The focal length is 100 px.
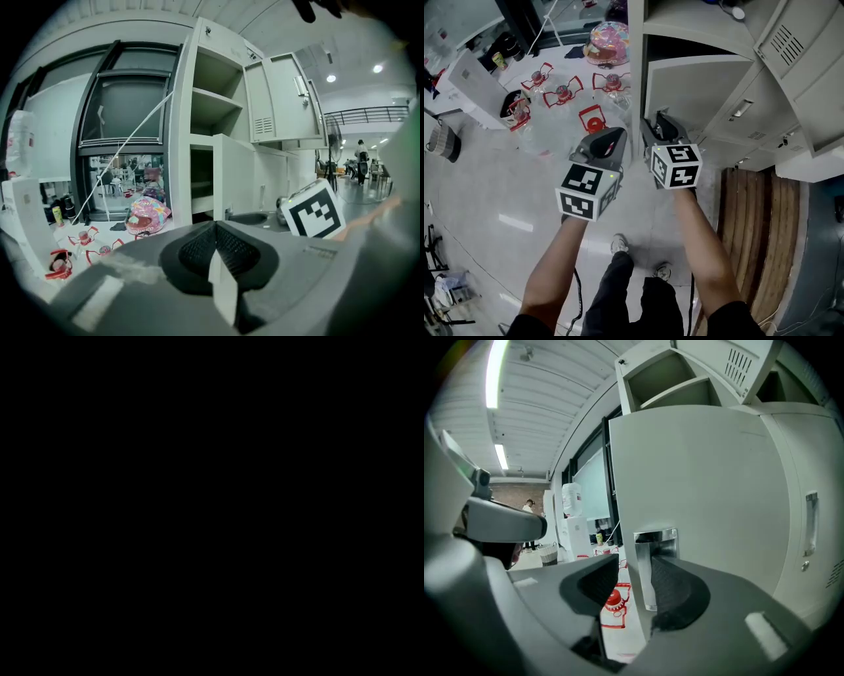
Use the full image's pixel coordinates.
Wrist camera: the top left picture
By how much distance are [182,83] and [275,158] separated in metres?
0.51

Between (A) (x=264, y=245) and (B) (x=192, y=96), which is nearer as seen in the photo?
(A) (x=264, y=245)

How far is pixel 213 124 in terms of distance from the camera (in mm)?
643

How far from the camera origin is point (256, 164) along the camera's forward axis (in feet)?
1.25

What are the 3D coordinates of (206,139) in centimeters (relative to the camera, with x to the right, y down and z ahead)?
(-1.8, -8.7, 27.3)

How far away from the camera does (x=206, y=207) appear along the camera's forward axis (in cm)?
34.4

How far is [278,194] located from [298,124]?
37.9 centimetres

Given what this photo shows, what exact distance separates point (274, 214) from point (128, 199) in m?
1.63

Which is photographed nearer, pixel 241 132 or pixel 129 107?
pixel 241 132

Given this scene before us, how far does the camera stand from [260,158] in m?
0.39

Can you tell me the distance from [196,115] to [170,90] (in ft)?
2.24

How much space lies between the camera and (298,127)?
0.844 feet

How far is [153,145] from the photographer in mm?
796

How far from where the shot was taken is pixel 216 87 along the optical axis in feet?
1.74

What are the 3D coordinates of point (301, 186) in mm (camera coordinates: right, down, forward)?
(738, 131, 649)

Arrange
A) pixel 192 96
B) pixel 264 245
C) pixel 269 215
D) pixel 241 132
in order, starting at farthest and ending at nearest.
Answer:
pixel 241 132 → pixel 192 96 → pixel 269 215 → pixel 264 245

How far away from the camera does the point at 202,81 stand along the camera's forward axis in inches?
18.36
